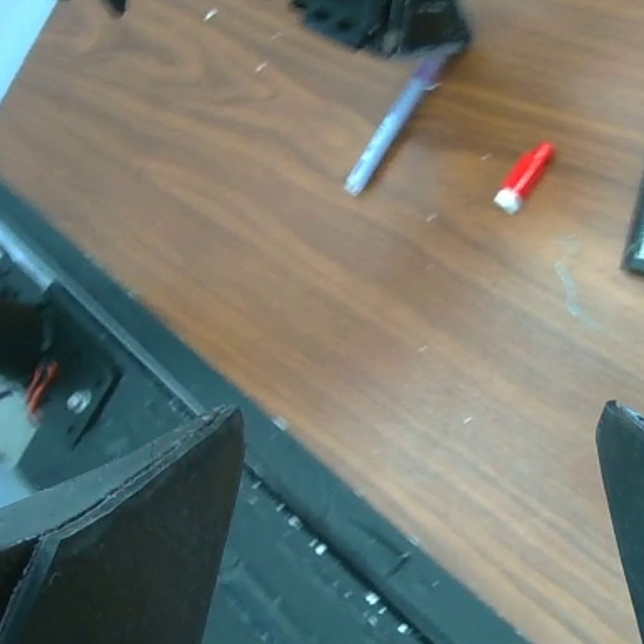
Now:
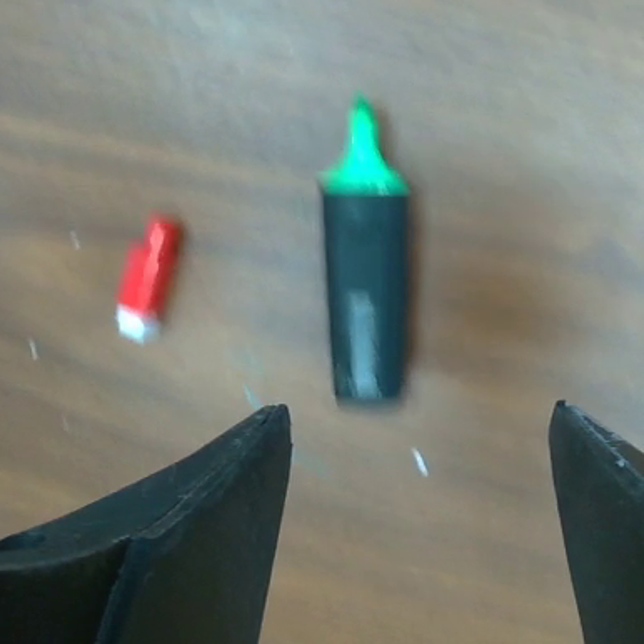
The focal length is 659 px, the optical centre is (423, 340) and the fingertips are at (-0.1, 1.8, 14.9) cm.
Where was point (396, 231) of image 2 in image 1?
out of view
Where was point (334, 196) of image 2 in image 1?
out of view
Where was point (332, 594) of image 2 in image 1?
[570, 424]
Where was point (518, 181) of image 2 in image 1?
out of view
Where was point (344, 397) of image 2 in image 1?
[627, 271]
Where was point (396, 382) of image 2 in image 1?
out of view
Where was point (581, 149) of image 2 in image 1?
out of view
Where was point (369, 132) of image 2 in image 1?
out of view
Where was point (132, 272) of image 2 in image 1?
[518, 166]
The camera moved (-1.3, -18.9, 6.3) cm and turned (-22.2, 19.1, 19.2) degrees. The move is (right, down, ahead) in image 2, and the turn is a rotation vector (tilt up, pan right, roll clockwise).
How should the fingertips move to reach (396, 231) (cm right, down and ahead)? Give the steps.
Same point in image 1: out of view, so can't triangulate
Depth by eye ≈ 20.5 cm
Right of the camera = (x - centre x) × depth / focal length = (396 - 423) × 20.5 / 659 = -0.8 cm
Down from the camera = (y - centre y) × depth / focal length = (231 - 340) × 20.5 / 659 = -3.4 cm
From the fingertips = (right, down, depth) - fingertips = (-0.8, -3.4, 20.5) - (-0.1, 1.8, 14.9) = (-0.7, -5.2, 5.6) cm
Between the fingers? no
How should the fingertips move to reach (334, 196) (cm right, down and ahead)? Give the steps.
Same point in image 1: out of view, so can't triangulate
Depth by eye ≈ 20.2 cm
Right of the camera = (x - centre x) × depth / focal length = (334 - 423) × 20.2 / 659 = -2.7 cm
Down from the camera = (y - centre y) × depth / focal length = (196 - 340) × 20.2 / 659 = -4.4 cm
From the fingertips = (right, down, depth) - fingertips = (-2.7, -4.4, 20.2) - (-0.1, 1.8, 14.9) = (-2.6, -6.2, 5.3) cm
Between the fingers? no
